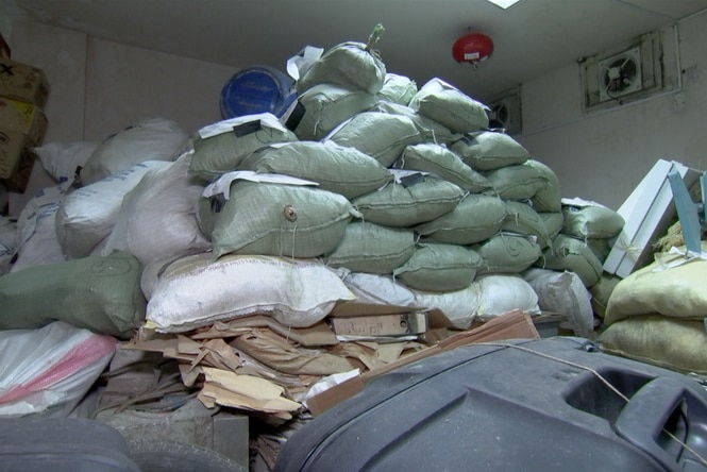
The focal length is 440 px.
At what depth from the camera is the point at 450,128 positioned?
5.93ft

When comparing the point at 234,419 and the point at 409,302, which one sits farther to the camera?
the point at 409,302

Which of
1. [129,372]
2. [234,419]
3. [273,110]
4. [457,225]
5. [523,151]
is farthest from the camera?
[273,110]

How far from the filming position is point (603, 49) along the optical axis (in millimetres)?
3023

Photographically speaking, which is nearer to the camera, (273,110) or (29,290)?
(29,290)

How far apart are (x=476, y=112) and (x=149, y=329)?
143 cm

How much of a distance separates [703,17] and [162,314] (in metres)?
3.25

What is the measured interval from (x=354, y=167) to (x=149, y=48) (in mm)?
2477

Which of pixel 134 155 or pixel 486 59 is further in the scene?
pixel 486 59

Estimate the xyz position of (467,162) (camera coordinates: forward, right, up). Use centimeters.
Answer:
(181, 47, 30)

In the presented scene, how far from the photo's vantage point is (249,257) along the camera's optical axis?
119 centimetres

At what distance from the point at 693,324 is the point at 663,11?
2.13 meters

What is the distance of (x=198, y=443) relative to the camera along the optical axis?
1.02 metres

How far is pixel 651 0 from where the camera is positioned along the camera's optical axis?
248cm

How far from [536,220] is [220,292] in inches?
55.3

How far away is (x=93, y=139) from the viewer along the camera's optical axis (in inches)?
118

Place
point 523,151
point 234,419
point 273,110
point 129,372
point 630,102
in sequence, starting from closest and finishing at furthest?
point 234,419
point 129,372
point 523,151
point 273,110
point 630,102

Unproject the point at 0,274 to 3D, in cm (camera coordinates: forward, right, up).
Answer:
(208, -166, -18)

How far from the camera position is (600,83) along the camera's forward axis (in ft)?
10.0

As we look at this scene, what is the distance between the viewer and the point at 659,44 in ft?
9.04

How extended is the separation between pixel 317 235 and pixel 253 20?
6.57 feet

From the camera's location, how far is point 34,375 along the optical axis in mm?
1118

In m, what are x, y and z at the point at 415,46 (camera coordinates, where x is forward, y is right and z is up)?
(2.97, 0.41, 1.27)
